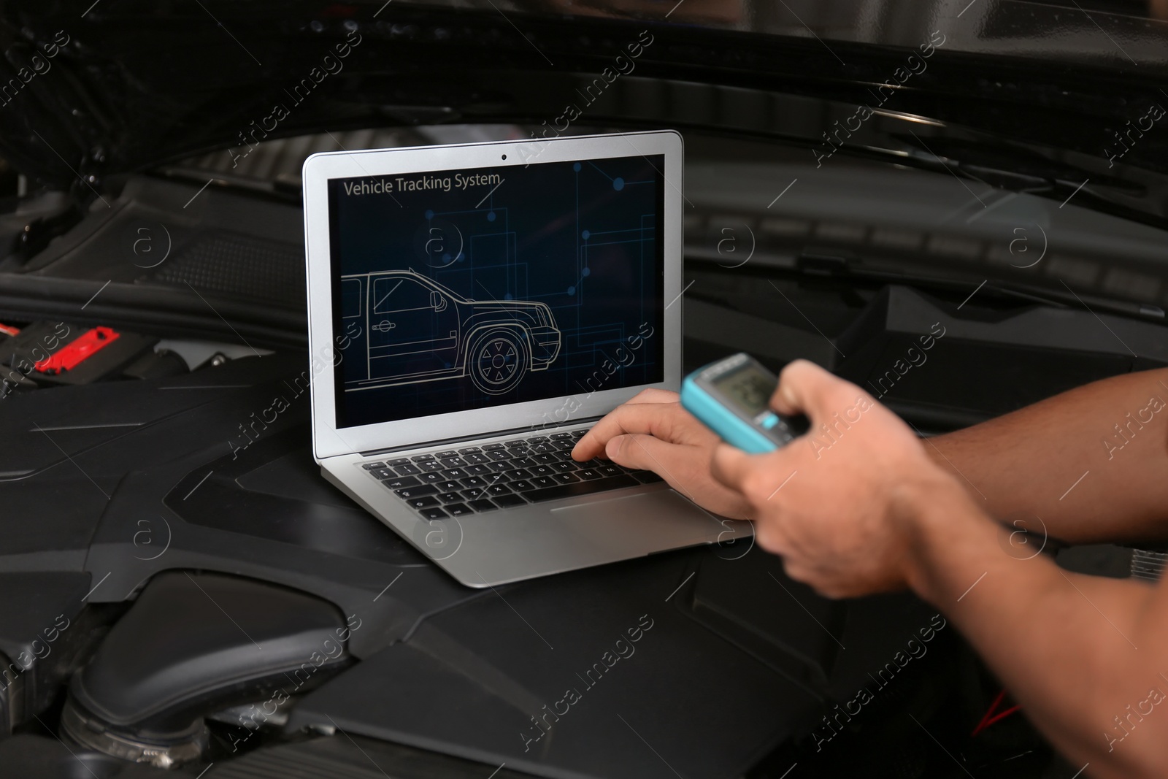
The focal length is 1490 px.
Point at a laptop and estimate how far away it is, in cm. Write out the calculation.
Location: (496, 346)
Edge pixels: (465, 146), (535, 574)
Span in the image = sqrt((535 - 465)**2 + (574 - 146)**2) = 434 px
Actual span ~ 31.9 cm
Depth = focal length * actual span / span in the image = 1490 * 31.9 / 434 = 109.5 cm
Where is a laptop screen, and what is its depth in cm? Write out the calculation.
Location: (494, 285)
Edge pixels: (333, 317), (663, 252)
Span in the image = sqrt((663 - 333)**2 + (317 - 252)**2) = 336 px
Actual span ~ 25.1 cm
Depth = focal length * actual span / span in the image = 1490 * 25.1 / 336 = 111.3 cm
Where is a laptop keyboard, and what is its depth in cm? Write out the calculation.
Location: (499, 477)
Edge pixels: (371, 474), (660, 477)
Span in the image = sqrt((660 - 371)**2 + (477 - 474)**2) = 289 px
Actual span ~ 20.8 cm
Depth = focal length * actual span / span in the image = 1490 * 20.8 / 289 = 107.2 cm
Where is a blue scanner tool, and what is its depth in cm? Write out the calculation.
Location: (739, 404)
Edge pixels: (692, 373), (792, 439)
Span in the image = sqrt((792 - 692)**2 + (439 - 373)**2) = 120 px
Actual span ~ 6.7 cm
Depth = focal length * actual span / span in the image = 1490 * 6.7 / 120 = 83.2 cm
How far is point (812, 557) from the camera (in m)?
0.824
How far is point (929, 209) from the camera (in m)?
1.290
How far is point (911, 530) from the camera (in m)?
0.791
